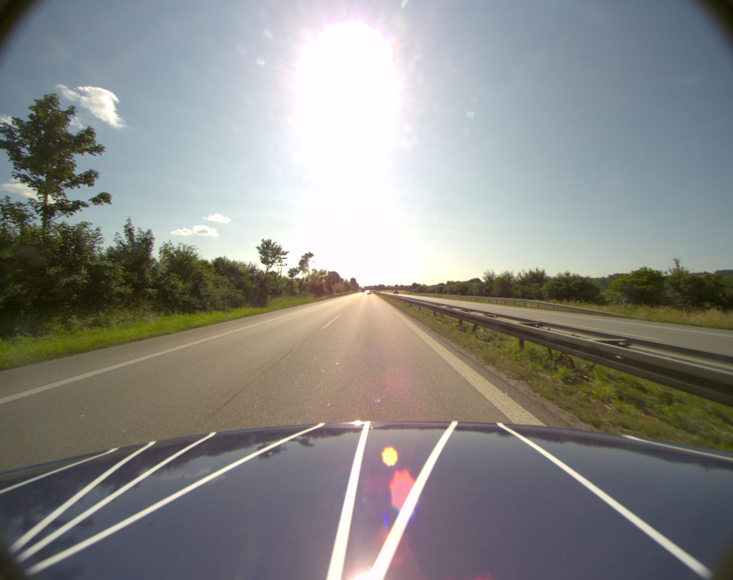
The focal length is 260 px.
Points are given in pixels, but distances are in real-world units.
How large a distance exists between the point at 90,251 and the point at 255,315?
9076mm

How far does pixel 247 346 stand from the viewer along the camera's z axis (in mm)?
8173

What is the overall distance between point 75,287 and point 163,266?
20.1 ft

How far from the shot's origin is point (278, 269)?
3999 cm

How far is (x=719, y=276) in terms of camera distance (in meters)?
18.9

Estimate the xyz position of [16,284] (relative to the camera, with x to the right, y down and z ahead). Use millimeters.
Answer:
(-12735, -315, 9338)

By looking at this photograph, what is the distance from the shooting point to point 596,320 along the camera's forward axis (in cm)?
1505

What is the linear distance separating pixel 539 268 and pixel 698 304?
956 inches

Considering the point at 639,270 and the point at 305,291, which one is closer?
the point at 639,270

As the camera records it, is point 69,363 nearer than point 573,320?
Yes

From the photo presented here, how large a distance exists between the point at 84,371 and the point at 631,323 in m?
22.2

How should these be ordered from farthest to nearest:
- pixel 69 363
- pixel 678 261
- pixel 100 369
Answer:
pixel 678 261, pixel 69 363, pixel 100 369

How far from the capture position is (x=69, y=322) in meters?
10.3

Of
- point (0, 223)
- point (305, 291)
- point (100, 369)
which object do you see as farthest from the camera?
point (305, 291)

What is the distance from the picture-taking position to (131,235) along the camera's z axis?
48.2ft

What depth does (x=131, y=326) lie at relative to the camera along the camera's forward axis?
39.4 ft

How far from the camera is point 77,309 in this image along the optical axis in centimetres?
1118

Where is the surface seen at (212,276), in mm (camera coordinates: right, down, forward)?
(-13593, -1433, 22527)

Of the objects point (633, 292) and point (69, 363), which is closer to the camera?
point (69, 363)

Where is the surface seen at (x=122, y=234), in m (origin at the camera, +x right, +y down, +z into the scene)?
(-13.77, -3.28, 14.46)

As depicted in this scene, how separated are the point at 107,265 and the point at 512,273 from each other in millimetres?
53982

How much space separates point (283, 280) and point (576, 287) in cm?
3918

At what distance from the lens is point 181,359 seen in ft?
22.0
